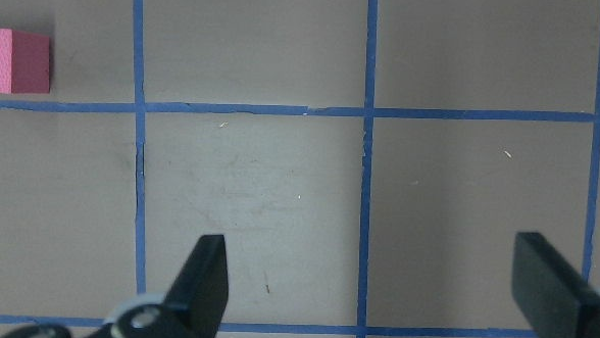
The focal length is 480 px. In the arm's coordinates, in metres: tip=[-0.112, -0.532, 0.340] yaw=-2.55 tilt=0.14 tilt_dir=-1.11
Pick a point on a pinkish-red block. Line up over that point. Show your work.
Pinkish-red block: pixel (26, 62)
Where the gripper would land: (348, 141)
Error right in the image ≈ -0.313 m
Error up in the image ≈ 0.084 m
Image right, in the arm's axes = (cos(yaw), sin(yaw)) = (cos(-2.55), sin(-2.55)) = (-0.830, -0.558)
Image up, in the arm's axes = (-sin(yaw), cos(yaw)) = (0.558, -0.830)
Move = error right · image right + error up · image up = -0.313 · (-0.830, -0.558) + 0.084 · (0.558, -0.830) = (0.307, 0.105) m
Goal = tip + move = (-0.112, -0.532) + (0.307, 0.105) = (0.195, -0.427) m
Length of the move = √(0.307² + 0.105²) = 0.324 m
Lined up before the move (within 0.02 m)? 0.324 ≥ 0.02, so no
